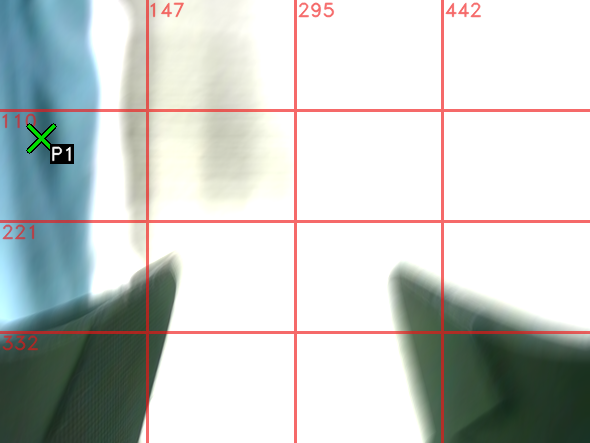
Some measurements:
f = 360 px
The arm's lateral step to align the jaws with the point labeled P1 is 0.115 m to the left.
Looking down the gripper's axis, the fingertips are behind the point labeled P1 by 0.057 m.
